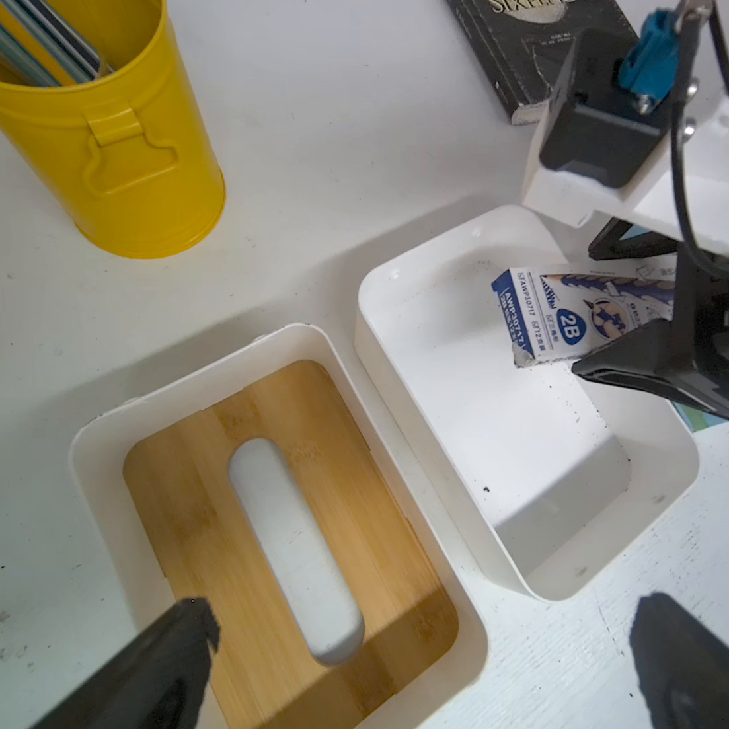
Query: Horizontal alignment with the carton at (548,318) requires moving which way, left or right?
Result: Right
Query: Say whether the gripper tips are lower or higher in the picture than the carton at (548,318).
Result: Lower
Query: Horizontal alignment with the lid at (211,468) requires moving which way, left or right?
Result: Left
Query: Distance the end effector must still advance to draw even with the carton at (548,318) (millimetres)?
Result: 147 mm
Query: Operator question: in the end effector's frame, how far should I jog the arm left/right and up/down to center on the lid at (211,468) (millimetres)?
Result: Left: 115 mm, down: 66 mm
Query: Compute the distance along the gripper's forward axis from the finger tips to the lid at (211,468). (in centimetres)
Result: 12.7 cm
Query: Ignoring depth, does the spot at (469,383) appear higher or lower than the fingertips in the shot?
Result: Higher
